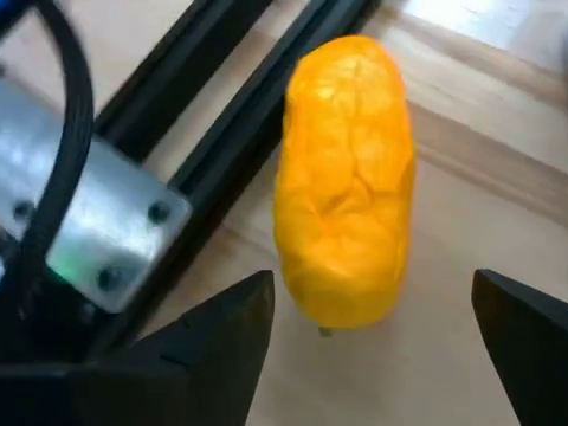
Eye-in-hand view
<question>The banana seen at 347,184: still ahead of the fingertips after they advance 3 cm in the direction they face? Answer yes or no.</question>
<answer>no</answer>
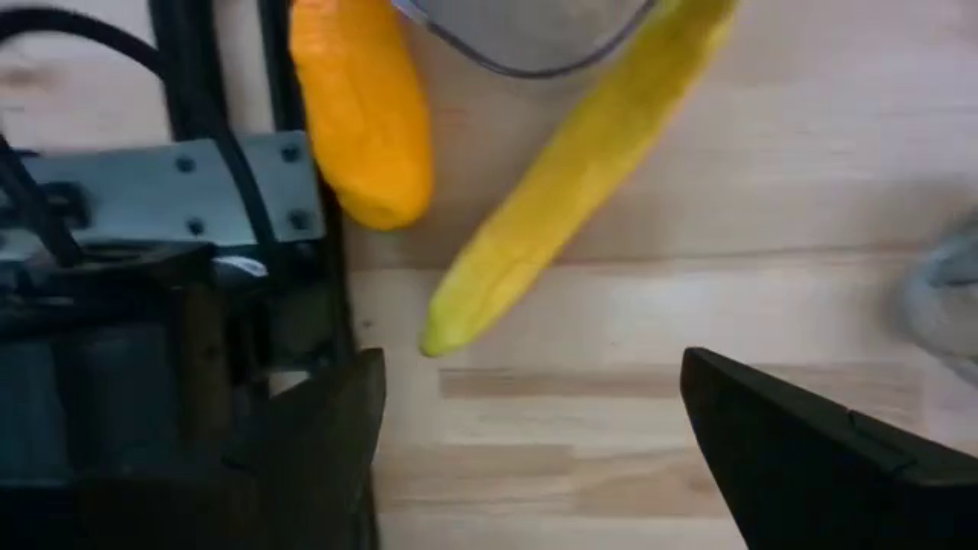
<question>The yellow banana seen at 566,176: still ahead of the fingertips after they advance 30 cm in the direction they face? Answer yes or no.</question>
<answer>no</answer>
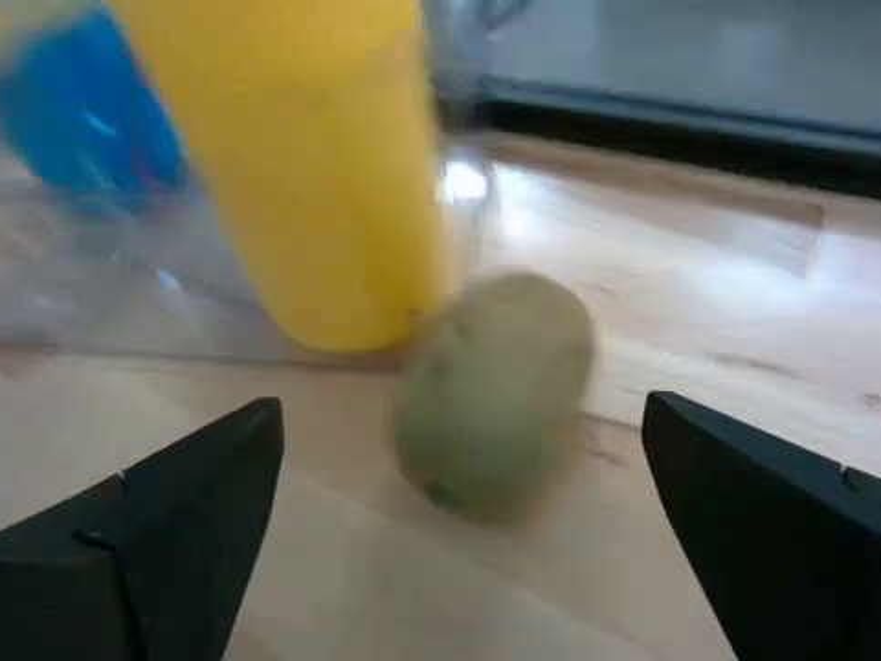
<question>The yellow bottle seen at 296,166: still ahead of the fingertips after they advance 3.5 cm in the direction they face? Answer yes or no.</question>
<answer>yes</answer>
